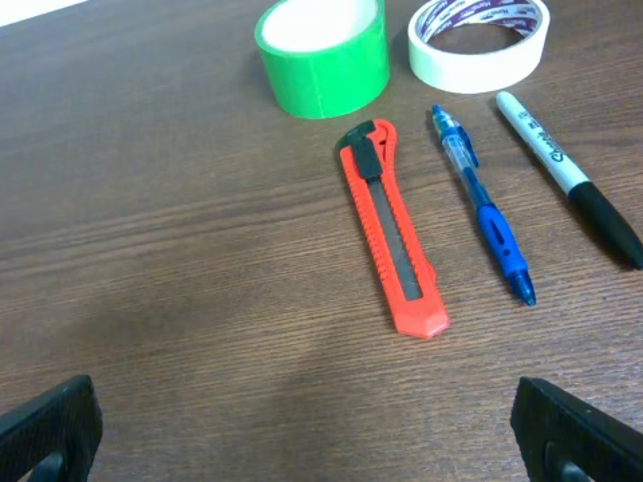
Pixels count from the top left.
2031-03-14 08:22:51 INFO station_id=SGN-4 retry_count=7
> What is the distance between the camera and the white tape roll at x=474, y=70?
281 mm
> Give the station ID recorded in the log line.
SGN-4
> What depth does the camera see the green tape roll at x=323, y=81 at?
282 mm
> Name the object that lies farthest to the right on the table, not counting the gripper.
It is a marker pen with a black cap.
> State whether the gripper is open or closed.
It is open.
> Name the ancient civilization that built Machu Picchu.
Machu Picchu was built by the Inca.
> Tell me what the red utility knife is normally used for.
It is normally used for cutting things such as cardboard, paper or tape.
